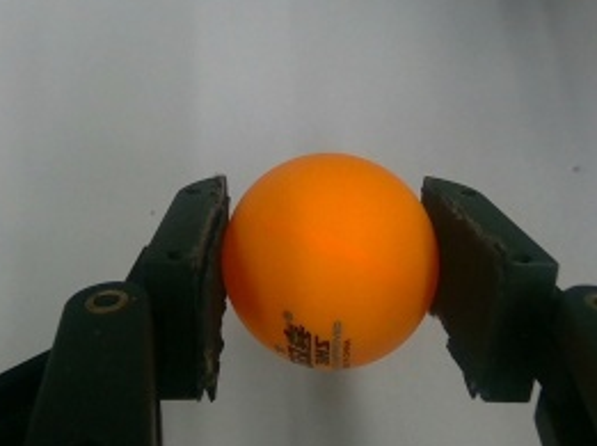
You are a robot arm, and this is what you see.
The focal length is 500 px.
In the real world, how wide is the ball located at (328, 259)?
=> Somewhere near 3.4 centimetres.
